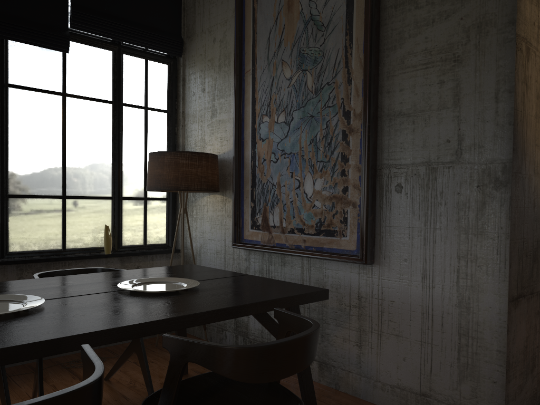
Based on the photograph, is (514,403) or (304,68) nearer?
(514,403)

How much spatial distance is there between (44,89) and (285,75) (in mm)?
2382

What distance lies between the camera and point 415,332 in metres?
3.42

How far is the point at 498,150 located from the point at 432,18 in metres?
1.07

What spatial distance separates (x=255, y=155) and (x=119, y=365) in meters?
2.26

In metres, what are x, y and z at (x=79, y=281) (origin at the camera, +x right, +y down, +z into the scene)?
(-1.33, 0.45, 3.27)

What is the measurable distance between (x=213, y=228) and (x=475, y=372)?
3018 millimetres

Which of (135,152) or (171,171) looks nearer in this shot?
(171,171)

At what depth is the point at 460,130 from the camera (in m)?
3.16

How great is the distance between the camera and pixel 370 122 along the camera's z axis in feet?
11.7

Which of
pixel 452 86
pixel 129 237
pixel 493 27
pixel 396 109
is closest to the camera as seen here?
pixel 493 27

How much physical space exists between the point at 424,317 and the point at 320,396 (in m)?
1.10

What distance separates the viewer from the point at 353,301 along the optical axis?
3.82m

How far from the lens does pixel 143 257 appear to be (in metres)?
5.28

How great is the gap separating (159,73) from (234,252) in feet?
7.57

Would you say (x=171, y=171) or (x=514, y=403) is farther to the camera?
(x=171, y=171)

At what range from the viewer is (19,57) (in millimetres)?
4431

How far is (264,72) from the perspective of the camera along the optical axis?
4.47 m

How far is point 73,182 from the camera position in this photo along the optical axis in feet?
15.8

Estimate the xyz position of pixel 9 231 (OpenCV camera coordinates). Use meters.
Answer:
(-2.46, 0.13, 4.42)

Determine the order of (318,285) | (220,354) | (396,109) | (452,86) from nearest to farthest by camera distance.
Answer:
(220,354) < (452,86) < (396,109) < (318,285)

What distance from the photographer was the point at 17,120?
4436 millimetres

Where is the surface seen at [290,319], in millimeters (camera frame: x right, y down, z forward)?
(110, 535, 2458)
